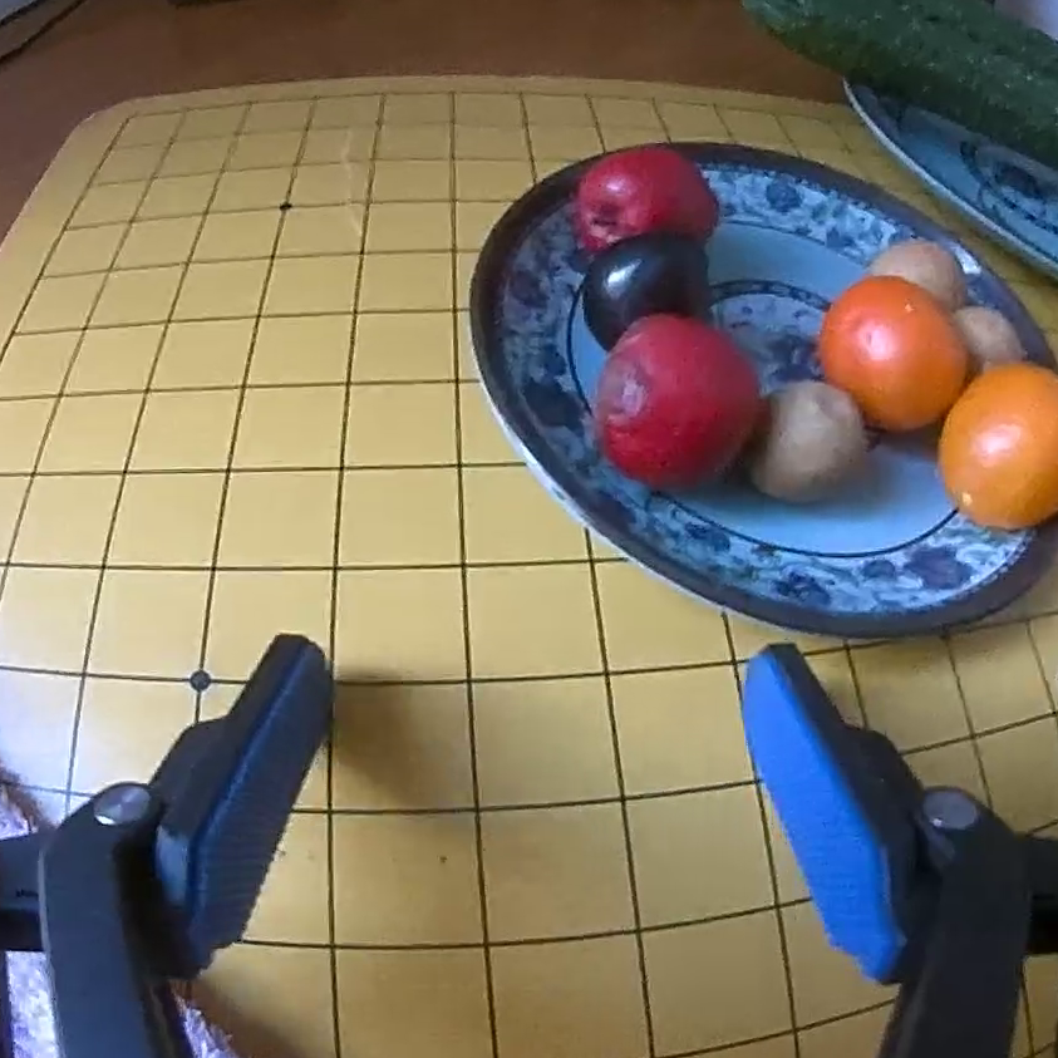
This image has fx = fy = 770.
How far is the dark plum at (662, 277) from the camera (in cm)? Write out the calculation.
True size ≈ 2.8 cm
Opposite edges: (580, 305), (708, 262)
Size in the image = sqrt((708 - 580)^2 + (305 - 262)^2) = 135 px
Distance from the camera = focal length * true size / size in the image = 770 * 2.8 / 135 = 16.0 cm
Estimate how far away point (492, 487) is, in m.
0.150
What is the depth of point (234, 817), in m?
0.075
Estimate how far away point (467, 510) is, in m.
0.147
